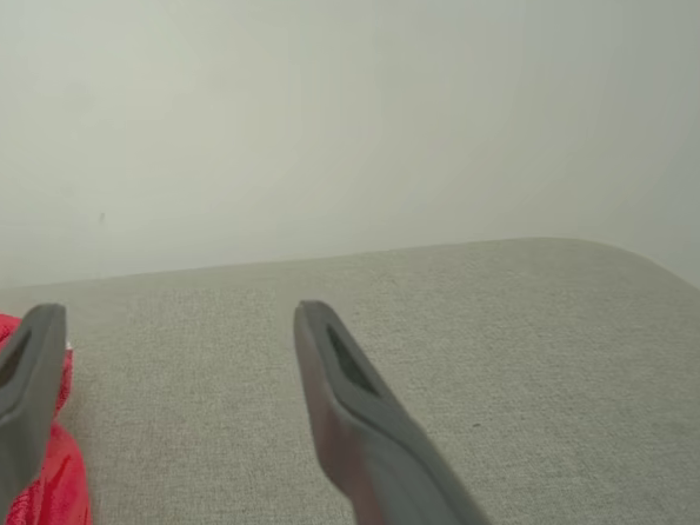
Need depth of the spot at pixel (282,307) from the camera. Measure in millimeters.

381 millimetres

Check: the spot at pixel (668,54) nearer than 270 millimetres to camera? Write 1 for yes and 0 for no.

0

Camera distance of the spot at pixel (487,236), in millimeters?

651 millimetres

